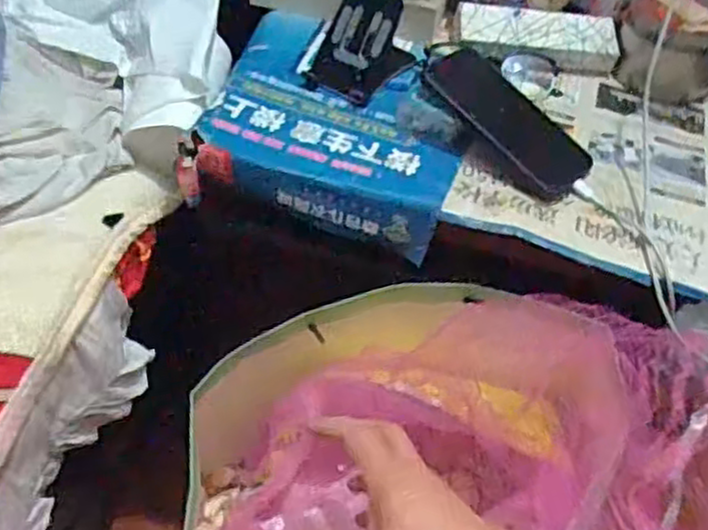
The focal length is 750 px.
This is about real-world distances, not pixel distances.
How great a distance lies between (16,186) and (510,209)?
1.406 ft

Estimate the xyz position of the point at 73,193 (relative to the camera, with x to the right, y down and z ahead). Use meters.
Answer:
(-0.253, -0.064, 0.671)

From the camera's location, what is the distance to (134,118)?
0.710m

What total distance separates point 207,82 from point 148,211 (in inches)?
5.19

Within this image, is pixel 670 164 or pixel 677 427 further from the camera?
pixel 670 164

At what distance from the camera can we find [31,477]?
609 mm

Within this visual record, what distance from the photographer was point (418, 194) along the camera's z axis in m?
0.621

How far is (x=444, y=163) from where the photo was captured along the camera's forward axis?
647 mm

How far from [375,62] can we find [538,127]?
162 mm

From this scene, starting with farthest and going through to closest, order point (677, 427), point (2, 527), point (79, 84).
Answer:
1. point (79, 84)
2. point (2, 527)
3. point (677, 427)

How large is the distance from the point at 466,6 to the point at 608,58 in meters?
0.151

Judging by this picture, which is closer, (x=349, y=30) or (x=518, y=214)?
(x=518, y=214)

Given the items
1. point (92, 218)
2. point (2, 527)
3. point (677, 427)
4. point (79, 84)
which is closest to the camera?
point (677, 427)

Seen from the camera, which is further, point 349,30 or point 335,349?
point 349,30

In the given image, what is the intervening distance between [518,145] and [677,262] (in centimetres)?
16.3

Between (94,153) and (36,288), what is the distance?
0.148m

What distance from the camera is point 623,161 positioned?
0.684m

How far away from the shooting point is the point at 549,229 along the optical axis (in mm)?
610

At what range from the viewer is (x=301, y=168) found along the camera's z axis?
0.633m

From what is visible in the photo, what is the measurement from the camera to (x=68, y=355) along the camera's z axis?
631 millimetres

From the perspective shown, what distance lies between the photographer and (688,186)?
66.1 cm

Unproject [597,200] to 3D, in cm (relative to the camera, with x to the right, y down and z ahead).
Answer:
(20.4, -5.4, 63.2)

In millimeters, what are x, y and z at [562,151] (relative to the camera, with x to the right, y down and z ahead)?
(182, -99, 655)
